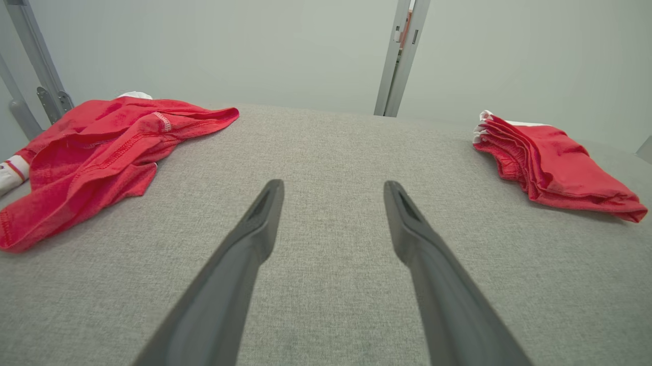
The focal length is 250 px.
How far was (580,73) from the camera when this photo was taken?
714 mm

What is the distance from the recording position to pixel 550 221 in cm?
26.5

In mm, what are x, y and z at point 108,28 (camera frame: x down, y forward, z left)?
(-398, 642, 588)

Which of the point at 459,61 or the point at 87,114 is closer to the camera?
the point at 87,114

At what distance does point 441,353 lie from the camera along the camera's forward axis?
0.057 meters

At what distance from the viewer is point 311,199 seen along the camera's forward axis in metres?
0.255

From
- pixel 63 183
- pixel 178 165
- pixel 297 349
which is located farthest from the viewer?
pixel 178 165

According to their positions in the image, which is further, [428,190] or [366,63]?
[366,63]

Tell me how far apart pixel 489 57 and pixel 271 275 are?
0.824 m

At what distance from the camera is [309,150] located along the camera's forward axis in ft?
1.074

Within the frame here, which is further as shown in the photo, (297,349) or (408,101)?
(408,101)

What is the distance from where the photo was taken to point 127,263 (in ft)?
0.612

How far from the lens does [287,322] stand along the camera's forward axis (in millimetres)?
170

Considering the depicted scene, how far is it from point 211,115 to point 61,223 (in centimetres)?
21.7

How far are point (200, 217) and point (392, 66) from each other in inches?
26.49

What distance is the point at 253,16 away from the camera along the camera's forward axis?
634mm

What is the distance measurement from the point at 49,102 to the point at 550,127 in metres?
1.268

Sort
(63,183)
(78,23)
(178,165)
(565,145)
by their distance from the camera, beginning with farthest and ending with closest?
(78,23), (565,145), (178,165), (63,183)

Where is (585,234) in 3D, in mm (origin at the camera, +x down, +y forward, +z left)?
(63, 256, -278)

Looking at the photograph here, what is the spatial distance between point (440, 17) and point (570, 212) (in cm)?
57.9

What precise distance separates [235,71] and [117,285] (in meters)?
0.672

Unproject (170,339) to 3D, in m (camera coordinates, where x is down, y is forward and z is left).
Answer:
(0.034, 0.050, 0.032)

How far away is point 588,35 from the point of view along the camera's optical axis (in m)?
0.653
